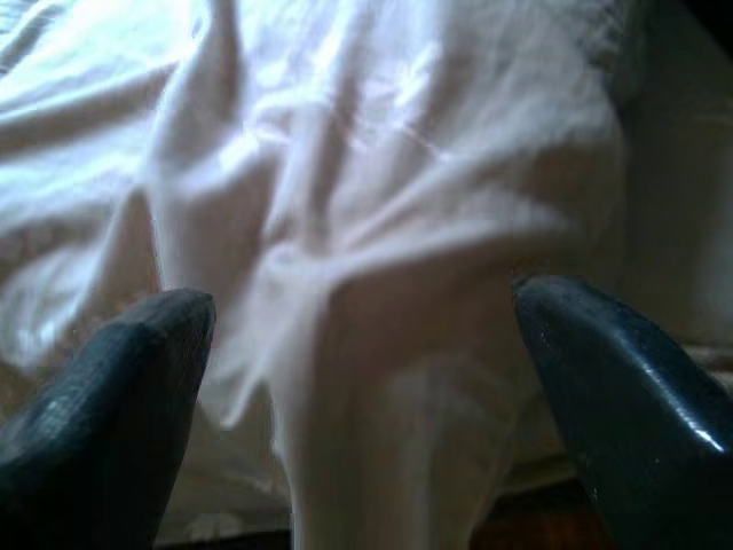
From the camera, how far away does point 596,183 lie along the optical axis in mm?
176

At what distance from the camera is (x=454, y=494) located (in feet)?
0.511

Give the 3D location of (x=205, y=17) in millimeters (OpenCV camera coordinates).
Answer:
(-82, -128, 234)

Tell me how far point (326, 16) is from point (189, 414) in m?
0.194

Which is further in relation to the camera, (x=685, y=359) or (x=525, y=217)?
(x=525, y=217)

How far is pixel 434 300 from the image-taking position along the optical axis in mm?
145

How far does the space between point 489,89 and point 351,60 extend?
0.062 m

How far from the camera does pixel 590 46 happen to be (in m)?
0.190

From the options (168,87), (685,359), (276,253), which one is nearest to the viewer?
(685,359)

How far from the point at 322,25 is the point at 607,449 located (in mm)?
208

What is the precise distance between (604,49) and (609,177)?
5.9 cm

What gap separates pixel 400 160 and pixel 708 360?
0.228 metres

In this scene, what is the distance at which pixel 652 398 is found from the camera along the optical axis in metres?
0.062

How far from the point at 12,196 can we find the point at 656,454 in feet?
0.824

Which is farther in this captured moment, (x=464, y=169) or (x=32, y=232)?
(x=32, y=232)

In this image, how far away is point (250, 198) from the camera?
180mm

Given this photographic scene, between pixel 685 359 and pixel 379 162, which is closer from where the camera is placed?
pixel 685 359

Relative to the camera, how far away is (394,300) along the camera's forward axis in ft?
0.471

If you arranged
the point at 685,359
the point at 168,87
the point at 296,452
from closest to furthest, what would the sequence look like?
the point at 685,359
the point at 296,452
the point at 168,87

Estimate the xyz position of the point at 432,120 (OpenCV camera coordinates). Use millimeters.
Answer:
(25, -56, 174)

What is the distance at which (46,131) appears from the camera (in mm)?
216

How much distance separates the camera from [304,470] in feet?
0.452

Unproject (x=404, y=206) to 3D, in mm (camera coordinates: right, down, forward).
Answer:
(13, -22, 159)
